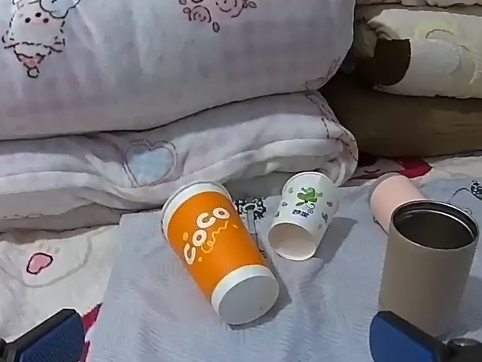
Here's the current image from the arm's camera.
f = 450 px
To crop this photo so the small white frog-print cup at pixel (302, 214) stays in but the grey metal-lined cup at pixel (427, 265) is cut off, which side should I trim from, left or right?
A: left
B: right

B

If I put my fingers on the right side of the grey metal-lined cup at pixel (427, 265), from the camera's view, are they between the grey metal-lined cup at pixel (427, 265) and the small white frog-print cup at pixel (302, 214)?
A: yes
B: no

B

